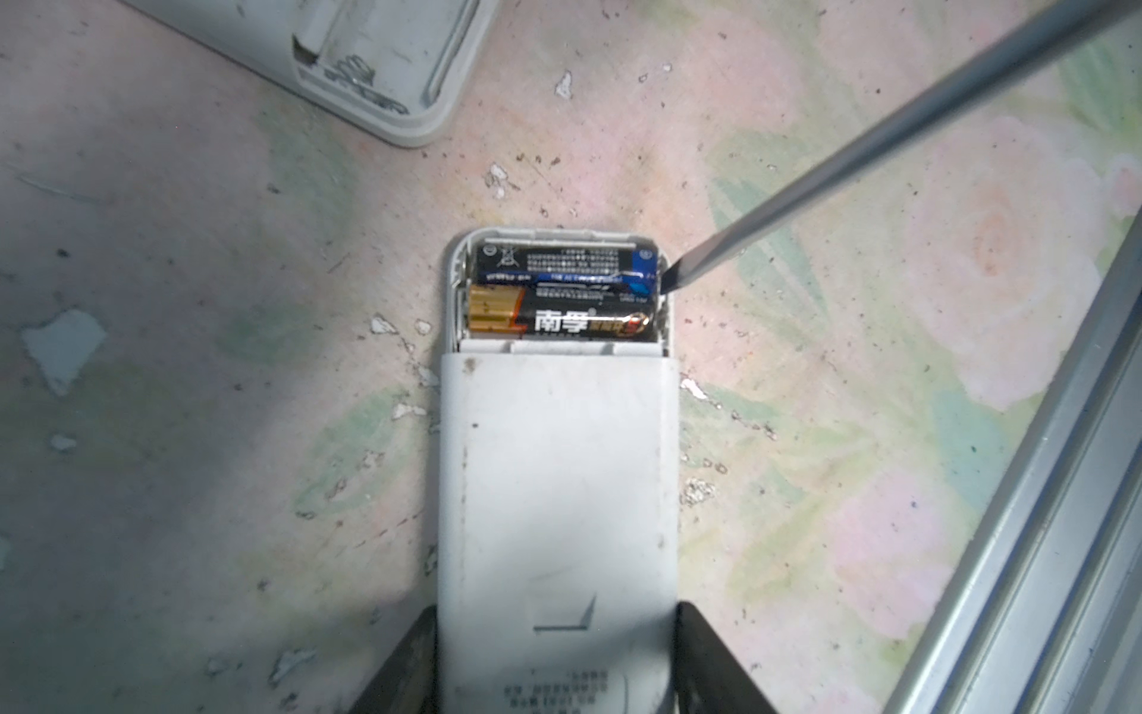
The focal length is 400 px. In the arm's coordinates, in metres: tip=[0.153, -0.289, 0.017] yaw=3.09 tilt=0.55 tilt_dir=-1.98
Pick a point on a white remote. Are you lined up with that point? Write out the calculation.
White remote: at (556, 481)
Where the gripper would land: (552, 623)
Error right in the picture ≈ -0.002 m
Error up in the picture ≈ 0.032 m
Picture right, in the arm's axes = (cos(yaw), sin(yaw)) = (cos(3.09), sin(3.09)) = (-0.999, 0.052)
Picture up, in the arm's axes = (-sin(yaw), cos(yaw)) = (-0.052, -0.999)
Move = error right × picture right + error up × picture up = -0.002 × (-0.999, 0.052) + 0.032 × (-0.052, -0.999) = (0.000, -0.032) m
Target = tip + move = (0.153, -0.289) + (0.000, -0.032) = (0.153, -0.321) m
Length of the move = √(0.000² + (-0.032)²) = 0.032 m
Lined up (within 0.02 m)? 0.032 ≥ 0.02, so no
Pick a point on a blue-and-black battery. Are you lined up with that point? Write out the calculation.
Blue-and-black battery: at (560, 266)
Where the gripper would land: (552, 623)
Error right in the picture ≈ 0.001 m
Error up in the picture ≈ 0.077 m
Picture right, in the arm's axes = (cos(yaw), sin(yaw)) = (cos(3.09), sin(3.09)) = (-0.999, 0.052)
Picture up, in the arm's axes = (-sin(yaw), cos(yaw)) = (-0.052, -0.999)
Move = error right × picture right + error up × picture up = 0.001 × (-0.999, 0.052) + 0.077 × (-0.052, -0.999) = (-0.005, -0.077) m
Target = tip + move = (0.153, -0.289) + (-0.005, -0.077) = (0.148, -0.366) m
Length of the move = √((-0.005)² + (-0.077)²) = 0.077 m
Lined up (within 0.02 m)? 0.077 ≥ 0.02, so no
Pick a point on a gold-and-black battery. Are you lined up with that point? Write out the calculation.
Gold-and-black battery: at (556, 319)
Where the gripper would land: (552, 623)
Error right in the picture ≈ 0.000 m
Error up in the picture ≈ 0.065 m
Picture right, in the arm's axes = (cos(yaw), sin(yaw)) = (cos(3.09), sin(3.09)) = (-0.999, 0.052)
Picture up, in the arm's axes = (-sin(yaw), cos(yaw)) = (-0.052, -0.999)
Move = error right × picture right + error up × picture up = 0.000 × (-0.999, 0.052) + 0.065 × (-0.052, -0.999) = (-0.003, -0.065) m
Target = tip + move = (0.153, -0.289) + (-0.003, -0.065) = (0.150, -0.354) m
Length of the move = √((-0.003)² + (-0.065)²) = 0.065 m
Lined up (within 0.02 m)? 0.065 ≥ 0.02, so no
